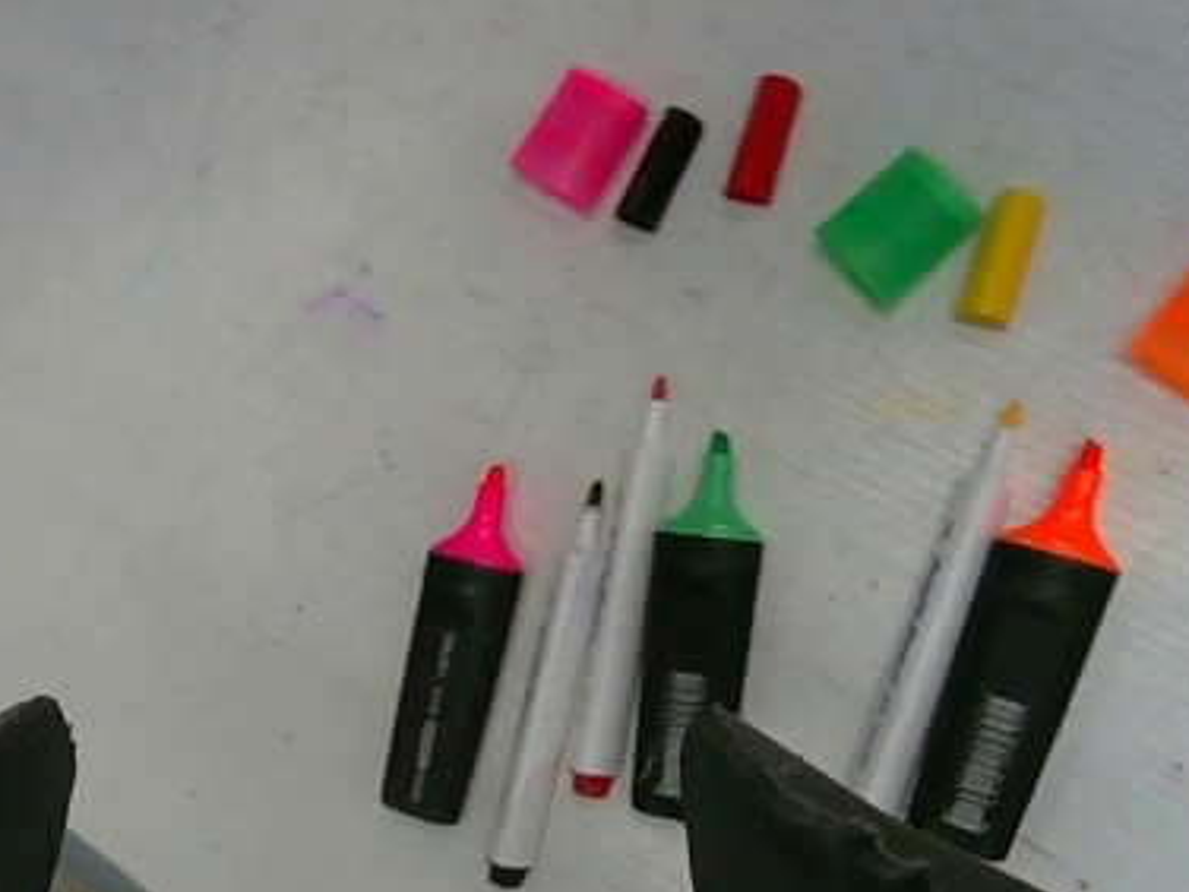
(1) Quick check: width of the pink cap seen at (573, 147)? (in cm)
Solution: about 2.6 centimetres
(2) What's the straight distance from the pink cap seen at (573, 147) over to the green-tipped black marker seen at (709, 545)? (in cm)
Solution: about 11.4 centimetres
